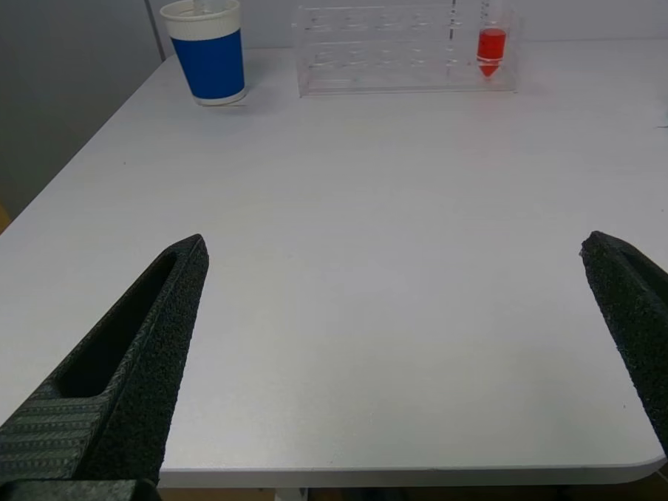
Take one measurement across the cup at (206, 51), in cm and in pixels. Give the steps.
True size: about 6.8 cm
Edges: (176, 54), (242, 49)
Apparent size = sqrt((242 - 176)^2 + (54 - 49)^2) = 66 px
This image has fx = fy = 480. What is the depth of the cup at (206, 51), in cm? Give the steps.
Distance from the camera = focal length * true size / apparent size = 480 * 6.8 / 66 = 49.5 cm
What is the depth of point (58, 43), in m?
0.755
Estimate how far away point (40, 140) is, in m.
0.888
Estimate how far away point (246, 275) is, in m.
0.318
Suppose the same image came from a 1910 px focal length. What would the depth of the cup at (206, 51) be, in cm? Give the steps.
Distance from the camera = focal length * true size / apparent size = 1910 * 6.8 / 66 = 196.8 cm
